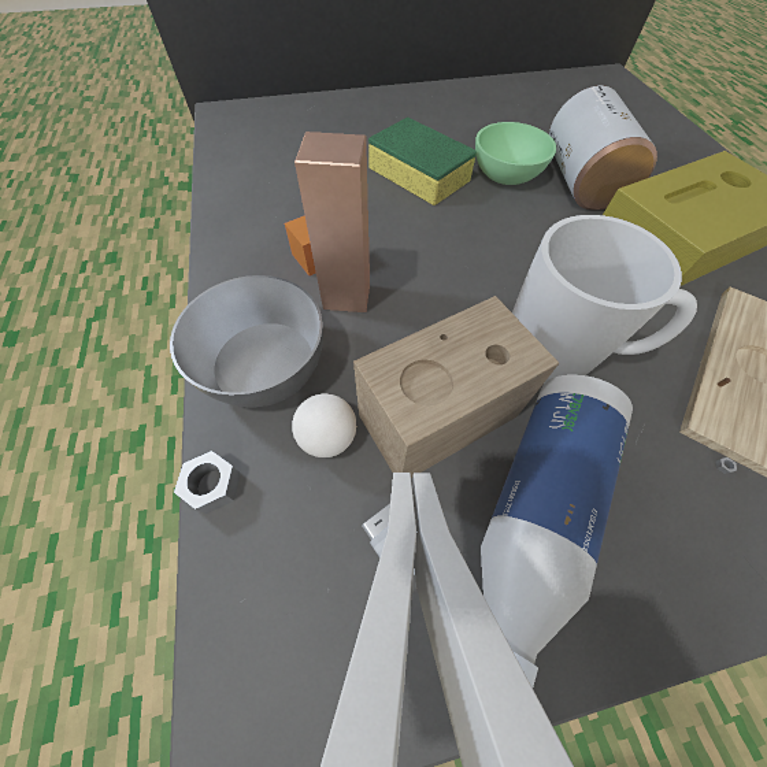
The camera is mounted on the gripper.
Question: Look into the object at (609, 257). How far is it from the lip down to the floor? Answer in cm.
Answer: 9.3 centimetres.

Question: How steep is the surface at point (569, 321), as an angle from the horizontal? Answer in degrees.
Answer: 88°.

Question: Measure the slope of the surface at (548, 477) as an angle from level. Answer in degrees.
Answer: 28°.

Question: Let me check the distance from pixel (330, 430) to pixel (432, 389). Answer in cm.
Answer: 6.9 centimetres.

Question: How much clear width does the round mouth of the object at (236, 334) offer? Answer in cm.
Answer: 10.0 centimetres.

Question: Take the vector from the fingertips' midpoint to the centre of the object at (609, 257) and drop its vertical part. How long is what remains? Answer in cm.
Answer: 20.1 centimetres.

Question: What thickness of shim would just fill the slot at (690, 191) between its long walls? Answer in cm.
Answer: 1.5 centimetres.

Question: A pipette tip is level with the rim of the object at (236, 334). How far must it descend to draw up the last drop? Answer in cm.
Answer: 4.2 centimetres.

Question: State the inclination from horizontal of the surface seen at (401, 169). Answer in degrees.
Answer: 89°.

